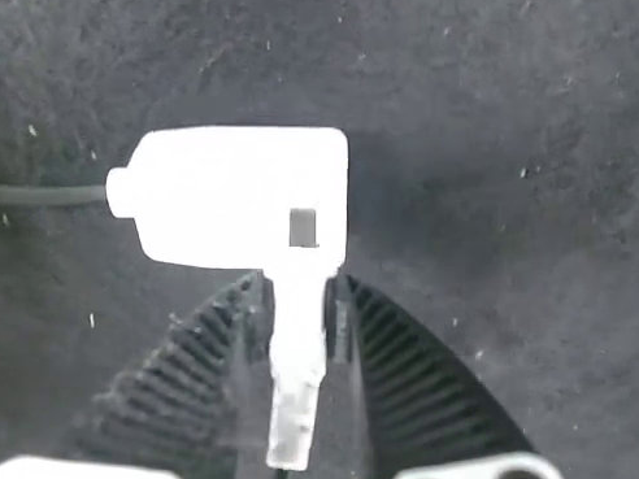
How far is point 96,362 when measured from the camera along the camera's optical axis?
18.5 centimetres

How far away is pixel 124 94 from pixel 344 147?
50mm

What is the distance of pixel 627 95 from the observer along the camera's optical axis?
11.9cm

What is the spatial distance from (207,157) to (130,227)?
0.126 ft

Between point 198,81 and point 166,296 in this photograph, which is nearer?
point 198,81

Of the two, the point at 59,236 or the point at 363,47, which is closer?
the point at 363,47

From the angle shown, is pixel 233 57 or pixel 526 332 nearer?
pixel 233 57

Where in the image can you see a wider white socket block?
(230, 195)

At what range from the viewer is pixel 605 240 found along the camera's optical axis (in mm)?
142

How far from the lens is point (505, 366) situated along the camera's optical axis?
171 millimetres

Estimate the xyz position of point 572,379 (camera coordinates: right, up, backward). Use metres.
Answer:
(0.073, -0.041, -0.172)

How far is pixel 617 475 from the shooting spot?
0.649ft

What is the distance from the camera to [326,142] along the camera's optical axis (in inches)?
4.93

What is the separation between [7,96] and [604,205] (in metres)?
0.138

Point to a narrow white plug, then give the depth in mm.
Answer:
(294, 390), 129 mm

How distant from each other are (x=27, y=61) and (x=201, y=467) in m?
0.094

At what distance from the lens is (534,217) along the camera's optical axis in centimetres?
14.0

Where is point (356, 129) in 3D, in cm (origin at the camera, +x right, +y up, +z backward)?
(0.8, 2.4, -12.9)

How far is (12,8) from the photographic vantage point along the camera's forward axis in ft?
0.393
